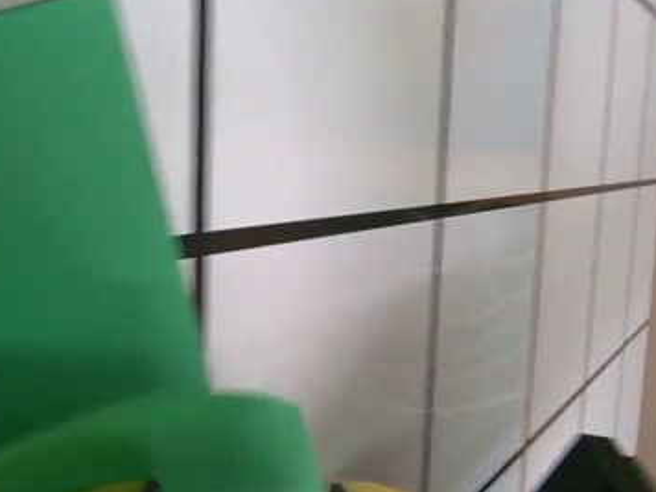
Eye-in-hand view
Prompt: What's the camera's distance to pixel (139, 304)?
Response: 10.4 cm

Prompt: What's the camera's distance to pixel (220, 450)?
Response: 11.0 cm

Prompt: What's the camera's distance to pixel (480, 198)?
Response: 23.1 cm

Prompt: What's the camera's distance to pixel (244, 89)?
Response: 12.6 cm

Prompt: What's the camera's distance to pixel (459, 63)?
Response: 20.6 cm

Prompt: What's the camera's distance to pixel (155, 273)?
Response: 10.6 cm

